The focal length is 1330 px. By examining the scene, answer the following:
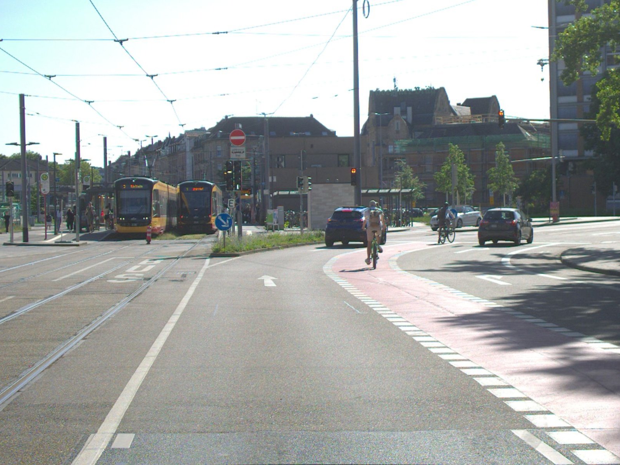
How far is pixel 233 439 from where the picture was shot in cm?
924

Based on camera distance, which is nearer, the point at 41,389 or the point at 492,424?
the point at 492,424

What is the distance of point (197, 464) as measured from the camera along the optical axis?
8.11 m

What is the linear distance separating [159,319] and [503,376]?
7964 millimetres

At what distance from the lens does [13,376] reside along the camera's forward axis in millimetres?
12603

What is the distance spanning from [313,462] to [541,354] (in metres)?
6.57

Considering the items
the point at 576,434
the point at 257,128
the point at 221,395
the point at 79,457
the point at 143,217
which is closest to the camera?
the point at 79,457

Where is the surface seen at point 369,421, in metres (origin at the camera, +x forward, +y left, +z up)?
(9.73, -0.43, -1.38)

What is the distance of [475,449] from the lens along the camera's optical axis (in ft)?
28.4

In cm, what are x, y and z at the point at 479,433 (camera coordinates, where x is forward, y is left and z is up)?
(925, -119, -139)

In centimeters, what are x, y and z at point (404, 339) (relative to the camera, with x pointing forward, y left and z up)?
(1607, -114, -129)

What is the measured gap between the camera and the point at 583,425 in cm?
945

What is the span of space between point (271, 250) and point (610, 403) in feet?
121

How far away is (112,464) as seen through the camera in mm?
8059

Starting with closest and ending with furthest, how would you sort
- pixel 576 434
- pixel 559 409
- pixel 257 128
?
pixel 576 434 → pixel 559 409 → pixel 257 128

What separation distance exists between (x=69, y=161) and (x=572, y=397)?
219 feet

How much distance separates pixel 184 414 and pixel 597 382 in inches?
151

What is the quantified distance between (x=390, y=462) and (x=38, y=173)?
193 feet

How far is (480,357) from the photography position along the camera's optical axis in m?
14.0

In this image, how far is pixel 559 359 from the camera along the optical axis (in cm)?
1390

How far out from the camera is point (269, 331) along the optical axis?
17.2 metres

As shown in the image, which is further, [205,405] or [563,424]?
[205,405]

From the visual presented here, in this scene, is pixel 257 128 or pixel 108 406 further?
pixel 257 128
